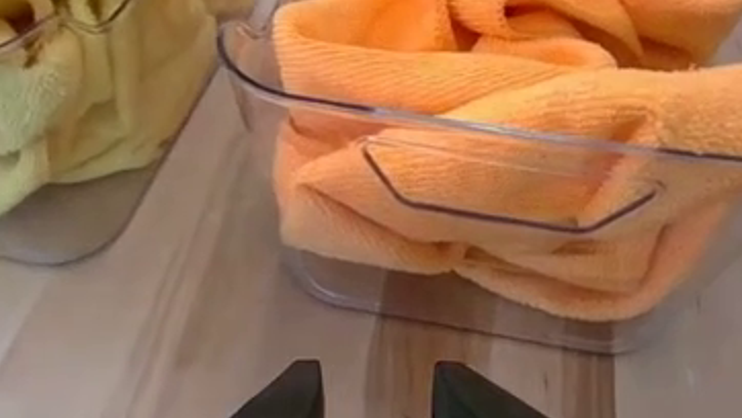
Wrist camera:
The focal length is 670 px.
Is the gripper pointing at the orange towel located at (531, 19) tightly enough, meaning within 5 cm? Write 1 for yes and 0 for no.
0
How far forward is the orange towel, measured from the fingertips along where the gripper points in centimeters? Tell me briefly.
13.9 cm more.
